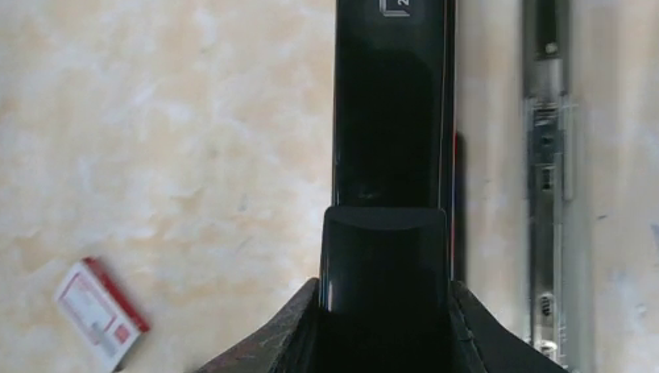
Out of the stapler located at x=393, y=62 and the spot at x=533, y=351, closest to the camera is the spot at x=533, y=351.
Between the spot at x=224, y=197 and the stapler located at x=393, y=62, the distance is 9.7 in.
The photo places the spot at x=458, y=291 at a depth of 5.0 in.
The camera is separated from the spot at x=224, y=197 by 13.9 in.
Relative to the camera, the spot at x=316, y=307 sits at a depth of 4.9 in.
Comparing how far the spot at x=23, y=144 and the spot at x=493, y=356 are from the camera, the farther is the spot at x=23, y=144.
